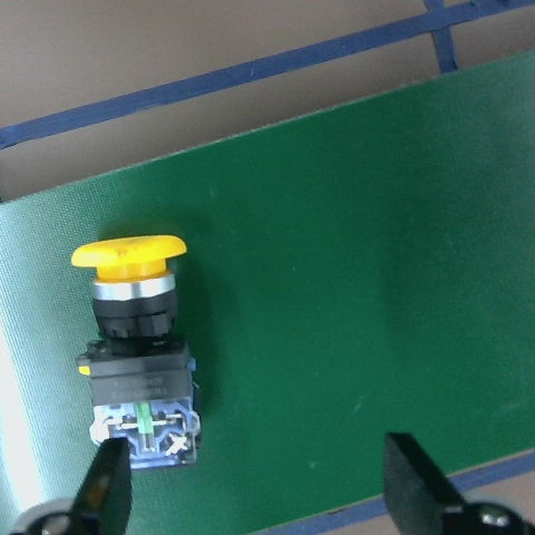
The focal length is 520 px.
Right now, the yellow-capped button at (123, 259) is 3.0 in from the gripper tips.
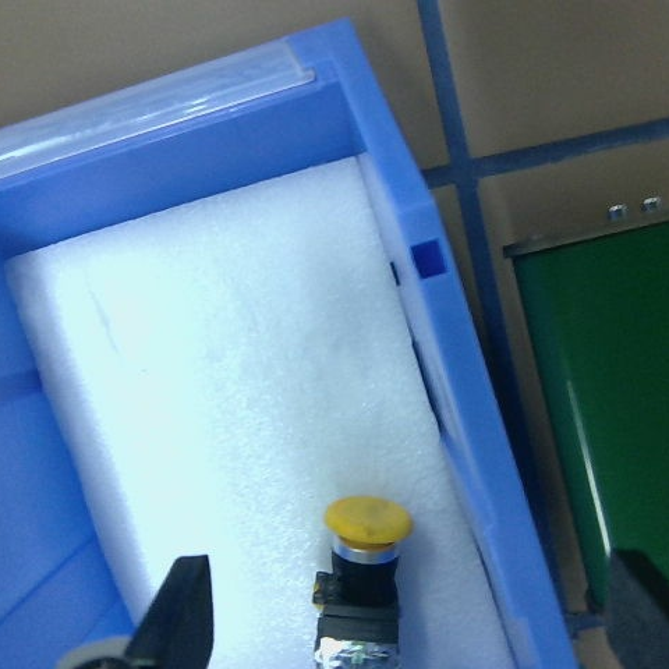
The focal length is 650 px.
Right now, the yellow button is 4.5 in from the gripper tips.
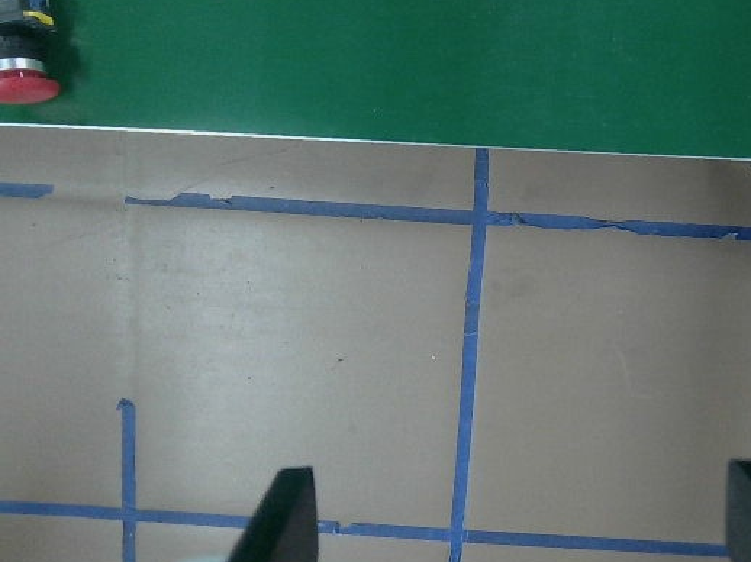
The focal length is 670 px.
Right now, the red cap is 14.3 in from the gripper tips.
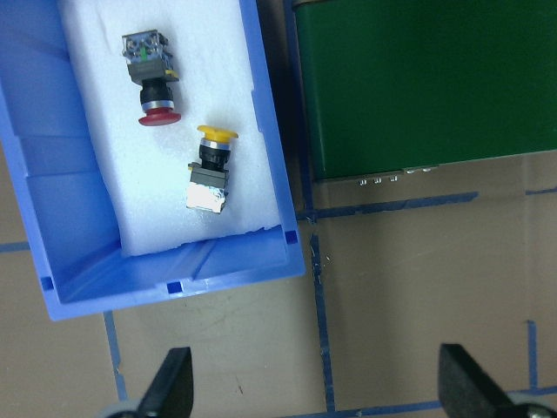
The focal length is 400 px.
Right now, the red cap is 10.8 in from the gripper tips.
